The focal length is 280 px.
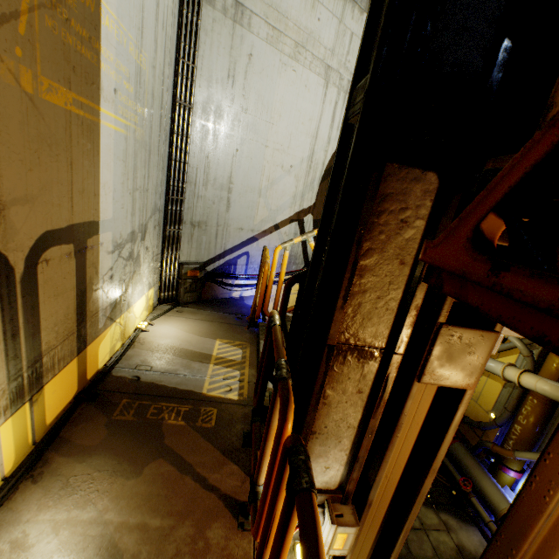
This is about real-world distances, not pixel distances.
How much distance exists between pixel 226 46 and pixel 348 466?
19.7 ft

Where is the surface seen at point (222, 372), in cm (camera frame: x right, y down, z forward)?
(-77, 125, 375)

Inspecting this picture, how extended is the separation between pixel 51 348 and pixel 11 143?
5.32ft

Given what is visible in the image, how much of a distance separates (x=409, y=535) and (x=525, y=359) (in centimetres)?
664

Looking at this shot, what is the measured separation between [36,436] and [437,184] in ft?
11.9

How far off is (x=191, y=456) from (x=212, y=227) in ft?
13.2

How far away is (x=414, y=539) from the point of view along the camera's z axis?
787cm

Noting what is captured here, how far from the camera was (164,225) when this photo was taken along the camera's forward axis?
4.93 metres

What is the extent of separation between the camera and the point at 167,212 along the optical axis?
4793 millimetres

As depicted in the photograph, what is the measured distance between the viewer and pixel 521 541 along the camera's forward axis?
107 inches

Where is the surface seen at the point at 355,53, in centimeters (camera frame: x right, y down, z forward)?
(172, -507, 628)

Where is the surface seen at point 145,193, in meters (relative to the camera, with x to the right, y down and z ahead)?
(-1.86, -1.20, 3.88)

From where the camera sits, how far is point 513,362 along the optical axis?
10.2 meters

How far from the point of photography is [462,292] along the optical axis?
1087 mm

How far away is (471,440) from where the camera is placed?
37.2ft

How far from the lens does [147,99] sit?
3.47 metres

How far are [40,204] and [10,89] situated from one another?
70 centimetres

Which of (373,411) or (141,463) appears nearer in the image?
(373,411)

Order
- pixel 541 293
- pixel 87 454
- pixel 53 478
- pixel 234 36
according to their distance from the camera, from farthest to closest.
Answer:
1. pixel 234 36
2. pixel 87 454
3. pixel 53 478
4. pixel 541 293

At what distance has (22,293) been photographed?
198 cm

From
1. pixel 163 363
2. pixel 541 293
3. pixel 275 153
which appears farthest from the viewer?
pixel 275 153

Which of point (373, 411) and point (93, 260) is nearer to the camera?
point (373, 411)

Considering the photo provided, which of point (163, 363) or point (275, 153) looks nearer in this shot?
point (163, 363)
